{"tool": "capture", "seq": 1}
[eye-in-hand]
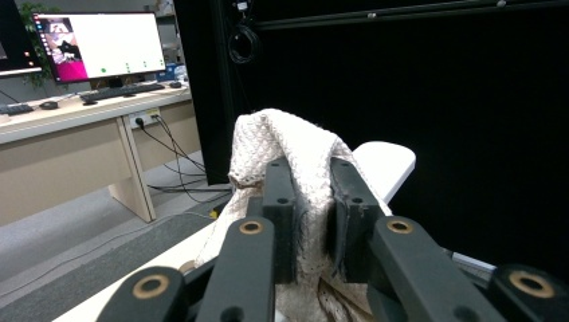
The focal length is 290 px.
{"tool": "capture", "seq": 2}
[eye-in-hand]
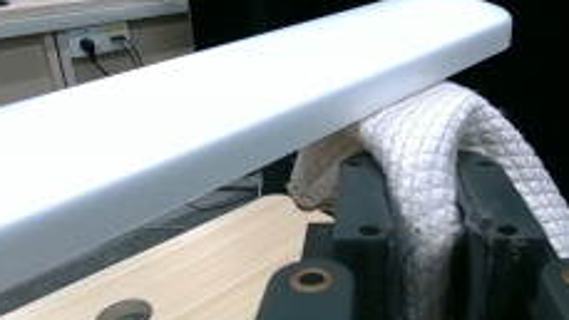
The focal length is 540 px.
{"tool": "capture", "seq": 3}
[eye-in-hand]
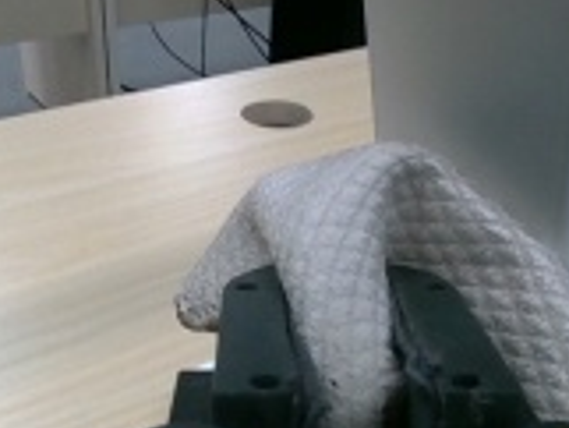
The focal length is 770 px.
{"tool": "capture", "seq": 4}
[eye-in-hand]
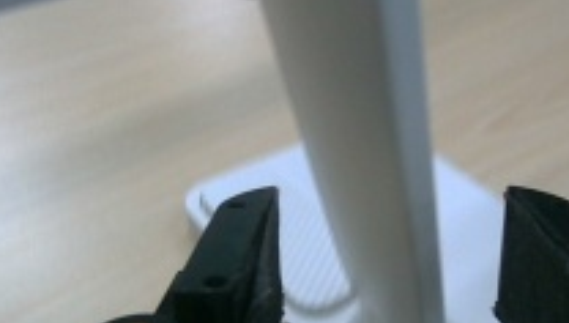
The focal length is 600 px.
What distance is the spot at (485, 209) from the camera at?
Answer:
0.27 m.
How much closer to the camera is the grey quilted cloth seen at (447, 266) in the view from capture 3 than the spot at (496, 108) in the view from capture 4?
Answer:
0.25 m.
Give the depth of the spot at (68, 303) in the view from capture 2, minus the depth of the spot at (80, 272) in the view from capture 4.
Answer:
0.28 m.
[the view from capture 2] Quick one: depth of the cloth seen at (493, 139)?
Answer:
0.11 m.
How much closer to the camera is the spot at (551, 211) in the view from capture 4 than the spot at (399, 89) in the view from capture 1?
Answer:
0.97 m.
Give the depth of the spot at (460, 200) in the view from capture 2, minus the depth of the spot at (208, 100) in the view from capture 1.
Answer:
-1.45 m.
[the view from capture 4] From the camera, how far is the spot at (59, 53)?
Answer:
0.43 m.
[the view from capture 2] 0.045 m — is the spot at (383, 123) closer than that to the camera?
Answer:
No.
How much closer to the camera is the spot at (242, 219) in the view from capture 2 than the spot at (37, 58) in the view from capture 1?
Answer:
0.88 m.
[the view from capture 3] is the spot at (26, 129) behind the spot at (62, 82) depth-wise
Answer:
No.
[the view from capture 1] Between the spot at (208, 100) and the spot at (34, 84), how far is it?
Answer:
3.40 m.
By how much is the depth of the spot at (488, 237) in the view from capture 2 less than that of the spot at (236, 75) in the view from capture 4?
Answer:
0.33 m.
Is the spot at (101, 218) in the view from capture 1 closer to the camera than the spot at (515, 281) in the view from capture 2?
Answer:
No.
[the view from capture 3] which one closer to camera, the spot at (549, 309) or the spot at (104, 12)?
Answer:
The spot at (549, 309).
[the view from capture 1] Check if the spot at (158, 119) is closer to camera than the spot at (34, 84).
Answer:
Yes.
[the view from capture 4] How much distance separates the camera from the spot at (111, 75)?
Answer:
0.41 m.
